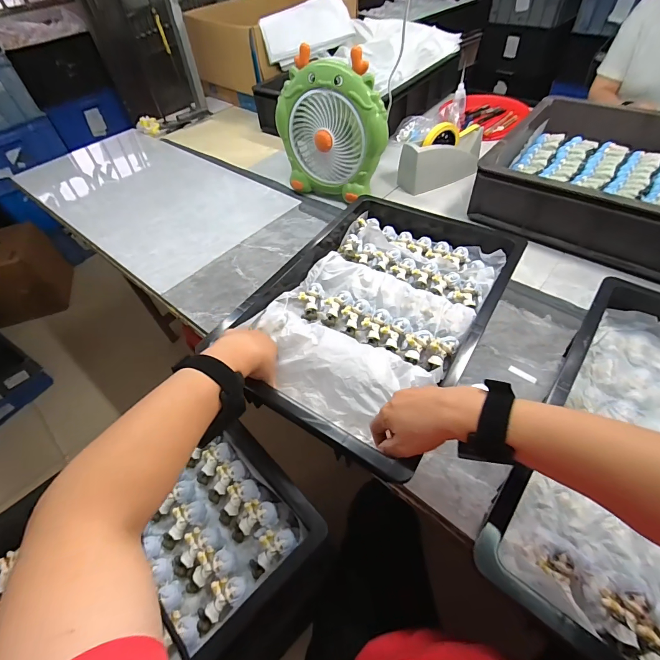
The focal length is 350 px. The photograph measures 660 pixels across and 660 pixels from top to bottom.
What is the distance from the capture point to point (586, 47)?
1284 mm

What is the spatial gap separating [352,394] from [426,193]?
1.754ft

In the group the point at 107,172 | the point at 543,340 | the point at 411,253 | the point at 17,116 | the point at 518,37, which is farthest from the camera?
the point at 107,172

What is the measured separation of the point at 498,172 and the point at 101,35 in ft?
5.124

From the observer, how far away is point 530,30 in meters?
1.408

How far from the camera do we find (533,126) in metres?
0.711

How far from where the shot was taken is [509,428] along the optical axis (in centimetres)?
26.7

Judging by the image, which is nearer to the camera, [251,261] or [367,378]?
[367,378]

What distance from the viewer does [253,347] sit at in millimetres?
359

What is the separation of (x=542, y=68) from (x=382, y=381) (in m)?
1.684

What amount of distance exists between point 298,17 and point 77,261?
1.359 meters

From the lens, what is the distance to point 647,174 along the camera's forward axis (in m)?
0.601

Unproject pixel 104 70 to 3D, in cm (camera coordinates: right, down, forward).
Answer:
(-93.1, -106.9, 144.4)

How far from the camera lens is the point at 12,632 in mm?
173

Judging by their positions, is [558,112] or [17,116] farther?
[17,116]

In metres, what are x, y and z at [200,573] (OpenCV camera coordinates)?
(-0.153, 0.287, 0.412)

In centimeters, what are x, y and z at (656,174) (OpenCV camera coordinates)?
(56.1, -26.8, 60.2)

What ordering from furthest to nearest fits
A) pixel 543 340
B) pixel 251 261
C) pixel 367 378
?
pixel 251 261, pixel 543 340, pixel 367 378

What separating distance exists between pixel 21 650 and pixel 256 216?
0.704 metres

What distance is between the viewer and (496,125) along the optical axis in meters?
0.860

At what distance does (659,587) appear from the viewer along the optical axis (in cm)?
31.0

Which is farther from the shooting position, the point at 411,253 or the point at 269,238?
the point at 269,238

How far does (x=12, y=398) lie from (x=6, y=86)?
1.092 m
